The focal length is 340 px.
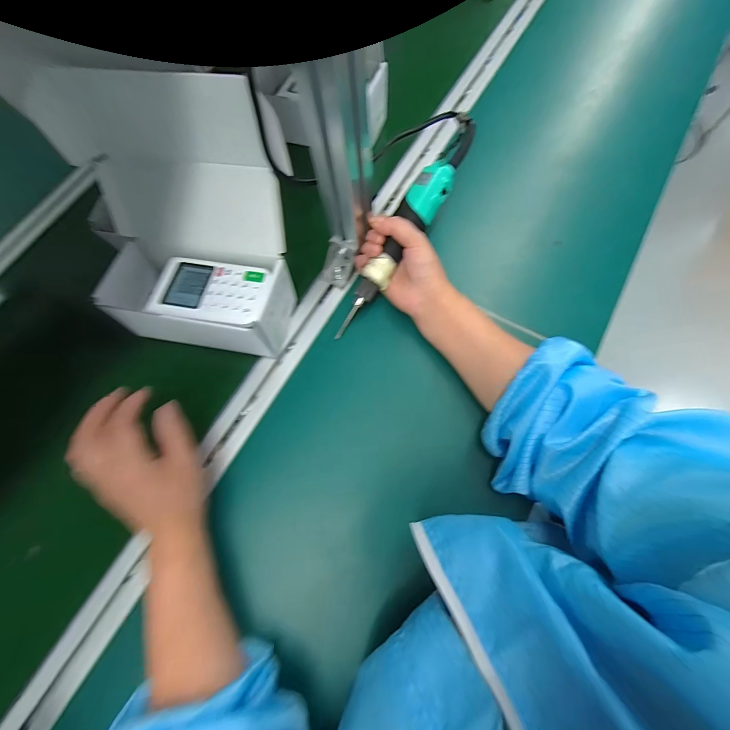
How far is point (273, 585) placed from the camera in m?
0.345

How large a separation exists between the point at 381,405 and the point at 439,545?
0.594 ft

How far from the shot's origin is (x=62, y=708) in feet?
1.082

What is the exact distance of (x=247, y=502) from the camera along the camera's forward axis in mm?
361

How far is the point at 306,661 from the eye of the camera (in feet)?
1.056

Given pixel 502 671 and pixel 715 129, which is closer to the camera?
pixel 502 671

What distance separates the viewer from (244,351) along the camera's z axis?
400 mm

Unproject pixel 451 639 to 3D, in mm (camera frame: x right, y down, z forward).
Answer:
(58, 186, 229)

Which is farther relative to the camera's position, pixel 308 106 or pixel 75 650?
pixel 75 650

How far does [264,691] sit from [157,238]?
1.513ft

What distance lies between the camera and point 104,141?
1.012 feet

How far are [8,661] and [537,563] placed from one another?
0.991 meters

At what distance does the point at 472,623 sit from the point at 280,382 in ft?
0.957

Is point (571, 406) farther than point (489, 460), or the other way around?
point (489, 460)

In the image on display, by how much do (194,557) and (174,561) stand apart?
1.6 cm

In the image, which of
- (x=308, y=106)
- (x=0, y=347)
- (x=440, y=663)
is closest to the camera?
(x=440, y=663)

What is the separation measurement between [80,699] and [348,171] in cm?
56.7

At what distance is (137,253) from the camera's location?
39.0cm

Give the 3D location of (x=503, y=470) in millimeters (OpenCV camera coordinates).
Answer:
(132, 100, 323)

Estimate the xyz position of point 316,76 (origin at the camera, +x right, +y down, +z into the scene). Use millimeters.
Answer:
(-34, -201, 236)

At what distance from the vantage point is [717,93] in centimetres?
115.7

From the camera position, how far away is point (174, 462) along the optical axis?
0.319 metres

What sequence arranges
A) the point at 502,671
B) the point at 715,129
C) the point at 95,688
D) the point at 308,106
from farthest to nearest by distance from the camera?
1. the point at 715,129
2. the point at 95,688
3. the point at 308,106
4. the point at 502,671
